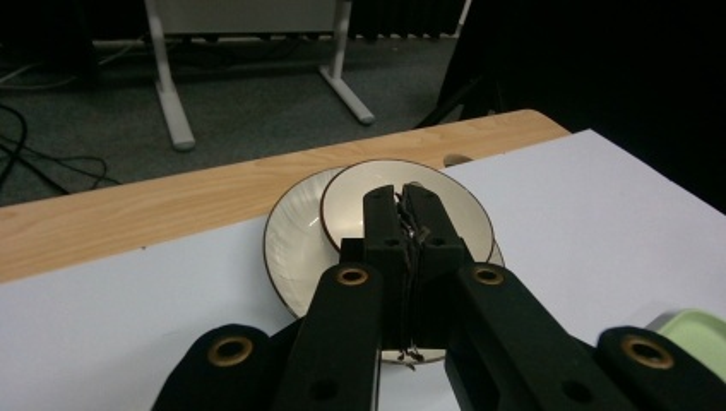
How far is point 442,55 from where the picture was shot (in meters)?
2.392

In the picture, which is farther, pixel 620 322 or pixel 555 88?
pixel 555 88

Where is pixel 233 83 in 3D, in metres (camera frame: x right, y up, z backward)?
(-0.590, 0.559, -1.687)

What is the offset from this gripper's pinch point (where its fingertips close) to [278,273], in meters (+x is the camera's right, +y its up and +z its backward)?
(-0.066, -0.043, -0.135)

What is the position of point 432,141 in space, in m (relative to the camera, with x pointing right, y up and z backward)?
(0.090, 0.085, -0.488)

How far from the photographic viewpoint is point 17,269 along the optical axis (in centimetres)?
26.1

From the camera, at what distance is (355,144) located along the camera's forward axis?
45.0 cm

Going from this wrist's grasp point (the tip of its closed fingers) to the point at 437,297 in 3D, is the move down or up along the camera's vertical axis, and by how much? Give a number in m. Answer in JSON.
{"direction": "down", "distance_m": 0.019}

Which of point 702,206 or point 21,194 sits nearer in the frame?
point 702,206

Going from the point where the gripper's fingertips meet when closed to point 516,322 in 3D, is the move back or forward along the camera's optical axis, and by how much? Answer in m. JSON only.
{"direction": "back", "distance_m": 0.051}

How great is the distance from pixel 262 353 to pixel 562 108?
4.071ft

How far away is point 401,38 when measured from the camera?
247.6cm

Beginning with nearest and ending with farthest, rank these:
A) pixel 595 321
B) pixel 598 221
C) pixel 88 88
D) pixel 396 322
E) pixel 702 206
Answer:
pixel 396 322 → pixel 595 321 → pixel 598 221 → pixel 702 206 → pixel 88 88

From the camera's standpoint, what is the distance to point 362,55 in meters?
2.156

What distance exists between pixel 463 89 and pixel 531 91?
0.307 metres

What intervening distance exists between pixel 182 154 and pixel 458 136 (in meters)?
1.093

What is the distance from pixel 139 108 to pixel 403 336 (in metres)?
1.656

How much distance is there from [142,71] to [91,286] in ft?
5.618

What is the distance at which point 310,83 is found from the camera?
1.817 m

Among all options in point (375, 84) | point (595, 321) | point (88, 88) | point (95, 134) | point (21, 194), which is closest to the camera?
point (595, 321)

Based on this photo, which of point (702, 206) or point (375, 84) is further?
point (375, 84)

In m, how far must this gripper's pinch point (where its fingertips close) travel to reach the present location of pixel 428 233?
0.026

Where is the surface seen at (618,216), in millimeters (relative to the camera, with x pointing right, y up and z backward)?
(285, -12, -412)

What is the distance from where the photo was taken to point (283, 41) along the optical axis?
82.88 inches

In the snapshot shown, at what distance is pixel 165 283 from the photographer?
0.255 meters

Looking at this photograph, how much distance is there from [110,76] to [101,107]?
0.240m

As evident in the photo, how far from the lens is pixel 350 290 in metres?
0.069
